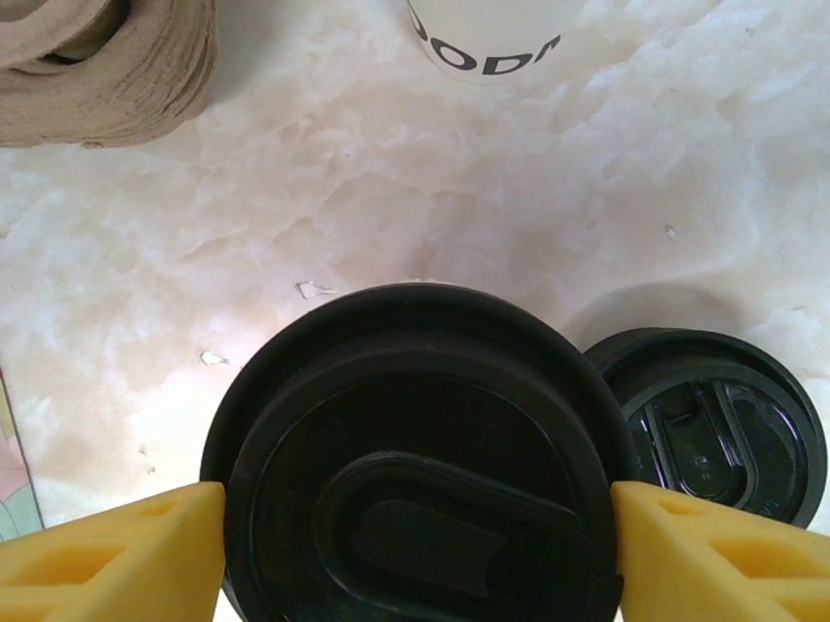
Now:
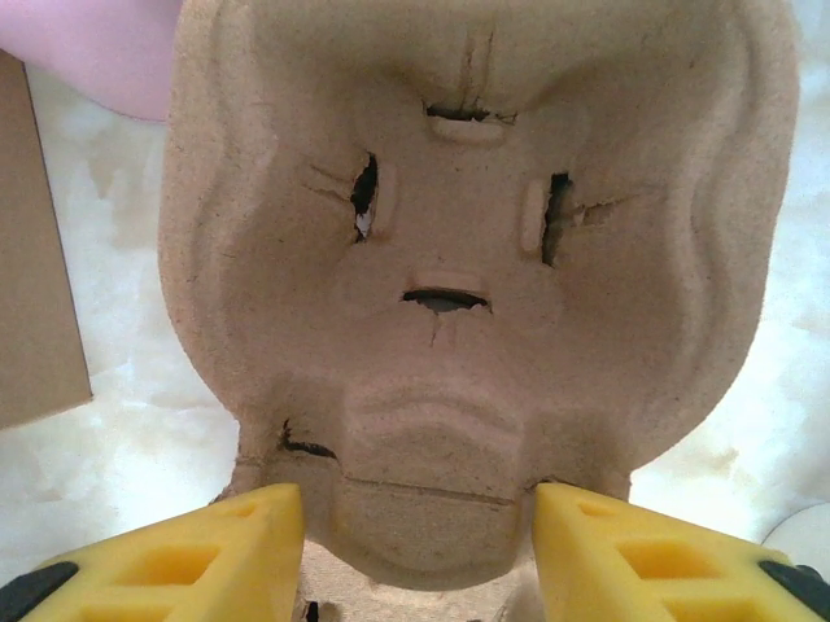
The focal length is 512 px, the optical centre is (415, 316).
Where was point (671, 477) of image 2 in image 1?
out of view
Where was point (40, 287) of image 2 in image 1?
out of view
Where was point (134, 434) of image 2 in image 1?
out of view
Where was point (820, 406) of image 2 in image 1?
out of view
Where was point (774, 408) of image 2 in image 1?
out of view
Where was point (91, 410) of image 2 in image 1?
out of view
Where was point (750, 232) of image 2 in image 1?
out of view
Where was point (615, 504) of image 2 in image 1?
on the gripper
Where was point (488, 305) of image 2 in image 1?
out of view
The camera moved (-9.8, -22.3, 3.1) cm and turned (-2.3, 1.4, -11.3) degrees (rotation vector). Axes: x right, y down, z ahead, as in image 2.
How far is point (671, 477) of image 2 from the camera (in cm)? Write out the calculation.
Match in image 1: out of view, so can't triangulate
Estimated depth ≈ 17.5 cm
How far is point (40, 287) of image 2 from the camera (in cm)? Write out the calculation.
Match in image 1: out of view, so can't triangulate
Estimated depth ≈ 15.9 cm
